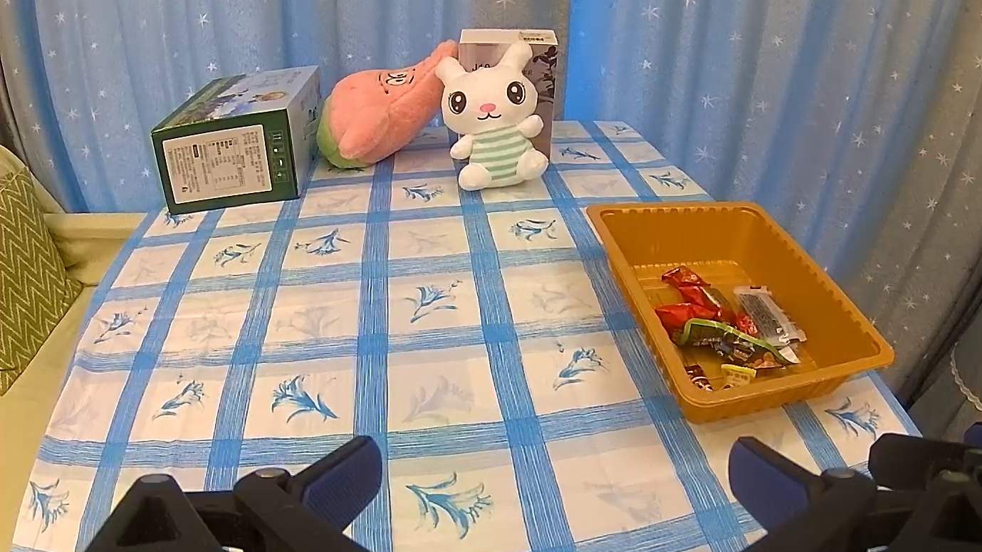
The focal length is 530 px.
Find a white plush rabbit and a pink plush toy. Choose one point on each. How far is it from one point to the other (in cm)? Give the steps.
White plush rabbit: pixel (488, 104), depth ≈ 63.1 cm
Pink plush toy: pixel (374, 110), depth ≈ 66.8 cm
Offset across the image ≈ 16.7 cm
Depth offset = 66.8 - 63.1 = 3.7 cm
Distance = √(offset across the image² + depth offset²) = √(16.7² + 3.7²) = 17.1 cm
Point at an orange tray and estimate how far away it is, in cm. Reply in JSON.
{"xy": [730, 242], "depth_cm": 60.0}
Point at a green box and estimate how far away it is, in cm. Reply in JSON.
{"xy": [239, 142], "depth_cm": 57.6}
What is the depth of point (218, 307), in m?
0.473
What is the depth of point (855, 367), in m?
0.387
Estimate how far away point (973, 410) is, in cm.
100.9
